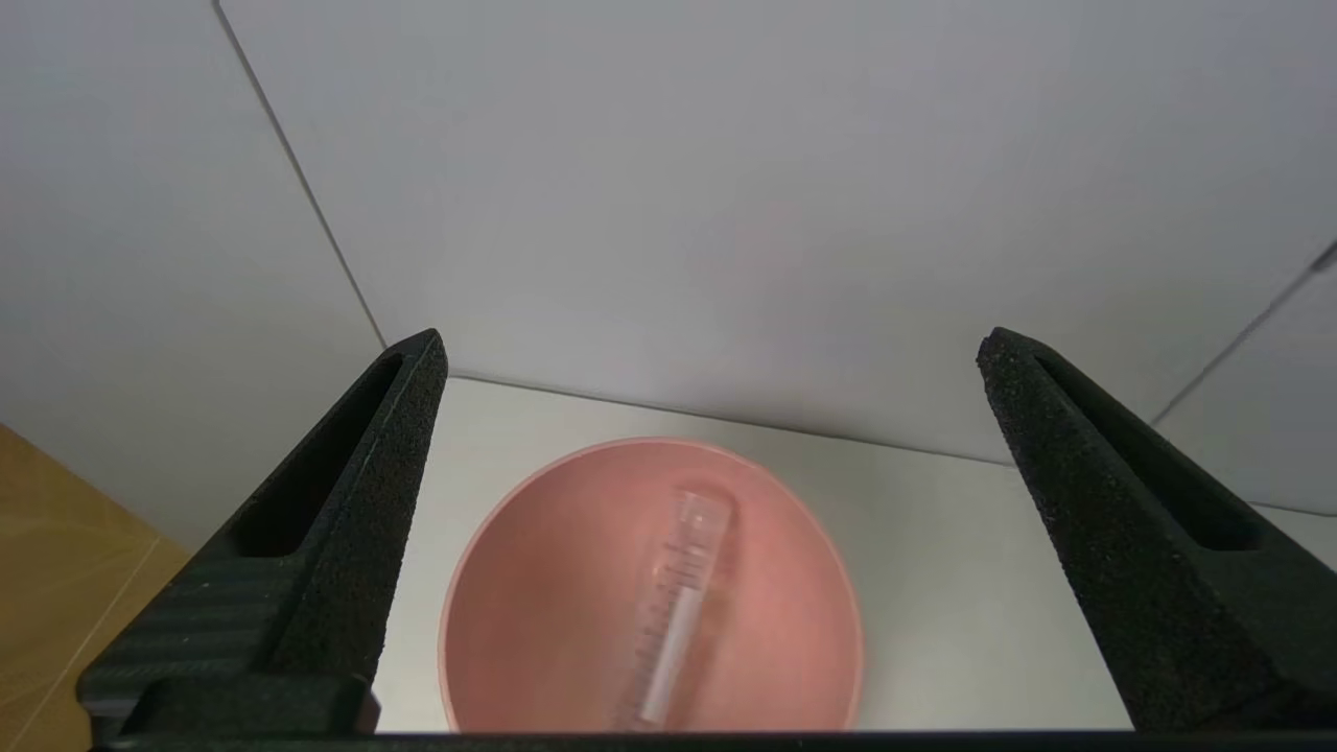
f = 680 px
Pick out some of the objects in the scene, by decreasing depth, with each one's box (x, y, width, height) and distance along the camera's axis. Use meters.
- clear plastic tube: [613, 491, 120, 240], 0.291 m
- pink plate: [439, 439, 424, 293], 0.287 m

